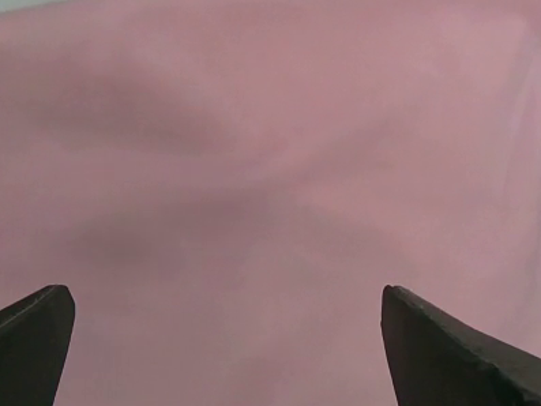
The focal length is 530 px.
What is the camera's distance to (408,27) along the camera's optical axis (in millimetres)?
257

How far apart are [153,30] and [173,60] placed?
14 mm

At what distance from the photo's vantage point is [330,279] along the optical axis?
10.23 inches

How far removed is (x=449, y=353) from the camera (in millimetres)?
100

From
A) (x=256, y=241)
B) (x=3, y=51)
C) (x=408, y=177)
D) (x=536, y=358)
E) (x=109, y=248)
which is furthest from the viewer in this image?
(x=408, y=177)

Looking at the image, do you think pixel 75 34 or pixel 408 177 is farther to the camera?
pixel 408 177

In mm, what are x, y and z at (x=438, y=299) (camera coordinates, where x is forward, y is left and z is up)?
(283, -89, -51)

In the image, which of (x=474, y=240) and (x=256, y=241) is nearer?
(x=256, y=241)

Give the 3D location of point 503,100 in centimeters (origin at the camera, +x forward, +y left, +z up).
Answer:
(28.2, -12.2, 5.4)

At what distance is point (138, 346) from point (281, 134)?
0.114 m

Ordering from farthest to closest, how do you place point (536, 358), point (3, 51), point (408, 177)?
point (408, 177) → point (3, 51) → point (536, 358)

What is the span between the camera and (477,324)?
294mm

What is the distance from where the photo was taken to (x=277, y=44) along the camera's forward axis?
0.775 feet

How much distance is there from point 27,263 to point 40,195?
28 millimetres

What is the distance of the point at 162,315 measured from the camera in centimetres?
23.4

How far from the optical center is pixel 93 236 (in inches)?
8.63

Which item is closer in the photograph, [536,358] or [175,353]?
[536,358]

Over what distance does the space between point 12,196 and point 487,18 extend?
24.0 centimetres

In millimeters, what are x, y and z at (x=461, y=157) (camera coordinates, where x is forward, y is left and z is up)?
(277, -98, 24)

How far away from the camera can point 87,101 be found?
0.697 ft

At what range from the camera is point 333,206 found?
25.5 cm

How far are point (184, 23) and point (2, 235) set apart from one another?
0.114 meters

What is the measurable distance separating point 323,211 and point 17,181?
13.5 cm
